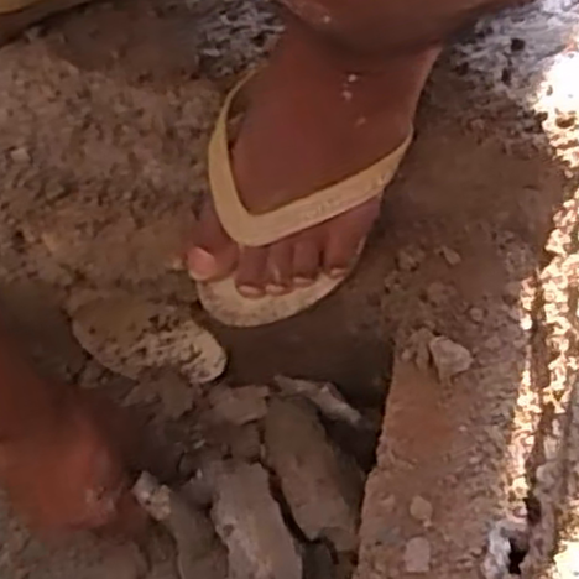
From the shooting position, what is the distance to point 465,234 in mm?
571

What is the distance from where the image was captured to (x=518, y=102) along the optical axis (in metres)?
0.552

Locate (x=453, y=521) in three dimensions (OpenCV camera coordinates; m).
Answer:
(0.086, 0.122, 0.466)

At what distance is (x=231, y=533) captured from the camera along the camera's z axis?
0.608 metres

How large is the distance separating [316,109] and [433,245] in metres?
0.121

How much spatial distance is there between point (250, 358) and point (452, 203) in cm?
18.9

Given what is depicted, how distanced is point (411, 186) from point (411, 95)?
0.061 metres

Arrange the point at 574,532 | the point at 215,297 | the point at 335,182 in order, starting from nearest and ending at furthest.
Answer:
the point at 574,532 < the point at 335,182 < the point at 215,297

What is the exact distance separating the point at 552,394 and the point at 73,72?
36.3 centimetres

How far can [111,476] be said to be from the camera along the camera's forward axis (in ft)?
1.845

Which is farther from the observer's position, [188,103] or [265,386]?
[265,386]

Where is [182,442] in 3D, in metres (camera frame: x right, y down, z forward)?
(-0.080, 0.115, 0.679)

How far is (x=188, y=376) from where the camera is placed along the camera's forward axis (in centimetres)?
69.5

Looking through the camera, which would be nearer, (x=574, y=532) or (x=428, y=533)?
(x=574, y=532)

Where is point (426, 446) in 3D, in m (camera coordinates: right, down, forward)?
(0.076, 0.087, 0.495)

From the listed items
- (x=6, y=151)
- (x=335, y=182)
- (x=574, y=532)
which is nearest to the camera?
(x=574, y=532)

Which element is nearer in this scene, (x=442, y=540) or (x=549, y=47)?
(x=442, y=540)

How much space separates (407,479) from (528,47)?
29.3 centimetres

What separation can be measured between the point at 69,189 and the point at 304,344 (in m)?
0.193

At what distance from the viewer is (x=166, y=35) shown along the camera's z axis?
60.0 cm

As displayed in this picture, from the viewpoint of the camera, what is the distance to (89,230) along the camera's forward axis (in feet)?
1.964

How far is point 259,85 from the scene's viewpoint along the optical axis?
52.8cm

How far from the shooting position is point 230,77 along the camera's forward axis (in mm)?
581
